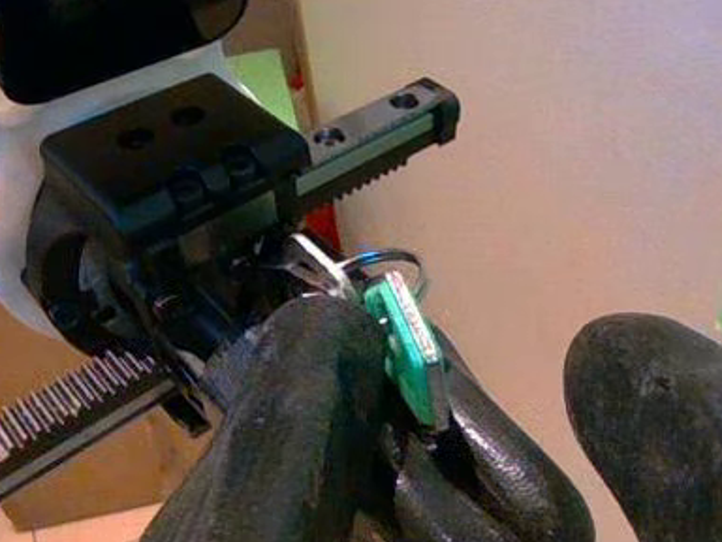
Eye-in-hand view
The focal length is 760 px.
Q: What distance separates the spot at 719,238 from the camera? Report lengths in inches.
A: ~14.7 in
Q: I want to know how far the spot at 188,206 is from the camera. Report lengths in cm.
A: ~13.5 cm
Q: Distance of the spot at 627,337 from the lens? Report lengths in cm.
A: ~8.5 cm
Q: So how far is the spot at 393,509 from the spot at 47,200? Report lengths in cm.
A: ~9.2 cm
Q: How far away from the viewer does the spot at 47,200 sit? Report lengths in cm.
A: ~14.9 cm
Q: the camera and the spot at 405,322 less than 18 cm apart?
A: Yes
